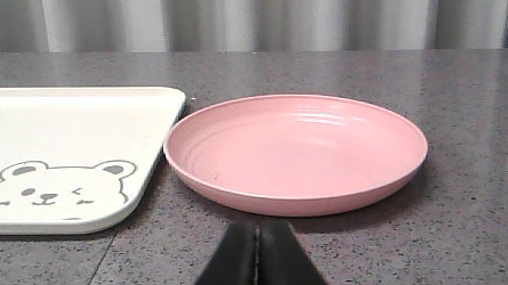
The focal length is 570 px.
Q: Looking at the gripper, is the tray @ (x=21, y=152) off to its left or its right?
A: left
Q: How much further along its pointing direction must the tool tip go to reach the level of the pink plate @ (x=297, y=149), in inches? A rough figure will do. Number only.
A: 12
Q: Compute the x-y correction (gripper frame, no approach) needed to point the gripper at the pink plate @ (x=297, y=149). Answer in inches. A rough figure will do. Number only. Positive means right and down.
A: 1, 4
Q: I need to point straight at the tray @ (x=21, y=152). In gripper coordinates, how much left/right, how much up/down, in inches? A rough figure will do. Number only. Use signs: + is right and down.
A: -8, 5
